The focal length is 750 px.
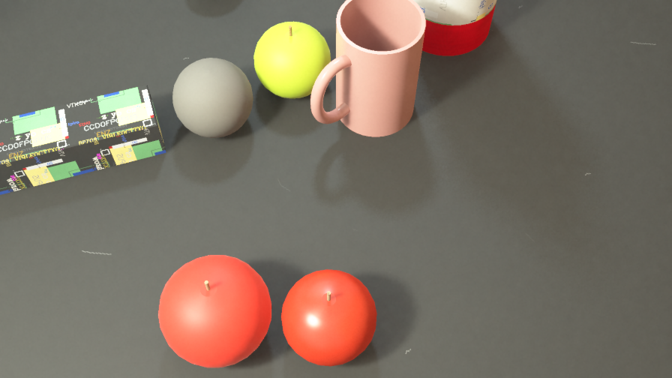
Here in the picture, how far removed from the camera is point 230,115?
0.610 m

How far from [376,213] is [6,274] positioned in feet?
0.962

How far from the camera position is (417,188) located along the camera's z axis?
0.625 meters

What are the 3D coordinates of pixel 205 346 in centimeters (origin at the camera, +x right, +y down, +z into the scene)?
(-8.6, 10.3, 49.4)

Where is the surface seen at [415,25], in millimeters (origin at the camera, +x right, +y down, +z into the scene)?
(64, -131, 606)

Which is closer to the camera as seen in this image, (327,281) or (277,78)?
(327,281)

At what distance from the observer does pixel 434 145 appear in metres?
0.649

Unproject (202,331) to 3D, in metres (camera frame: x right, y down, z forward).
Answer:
(-0.087, 0.093, 0.491)

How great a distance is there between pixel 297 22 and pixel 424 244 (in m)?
0.219

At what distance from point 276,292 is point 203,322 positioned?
3.71 inches

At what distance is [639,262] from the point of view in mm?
589

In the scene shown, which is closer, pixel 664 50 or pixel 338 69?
pixel 338 69

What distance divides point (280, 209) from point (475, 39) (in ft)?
0.811

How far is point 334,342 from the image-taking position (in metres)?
0.500

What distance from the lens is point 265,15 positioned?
28.78 inches

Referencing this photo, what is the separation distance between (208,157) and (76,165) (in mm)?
107

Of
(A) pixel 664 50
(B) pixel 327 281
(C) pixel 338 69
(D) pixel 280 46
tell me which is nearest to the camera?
(B) pixel 327 281

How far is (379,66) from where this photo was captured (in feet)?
1.891

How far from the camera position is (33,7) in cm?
73.5

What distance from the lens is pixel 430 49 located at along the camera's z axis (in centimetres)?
70.0

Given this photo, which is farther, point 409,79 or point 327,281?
point 409,79

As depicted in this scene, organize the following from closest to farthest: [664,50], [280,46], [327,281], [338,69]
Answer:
[327,281] → [338,69] → [280,46] → [664,50]

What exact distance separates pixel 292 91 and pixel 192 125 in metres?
0.090
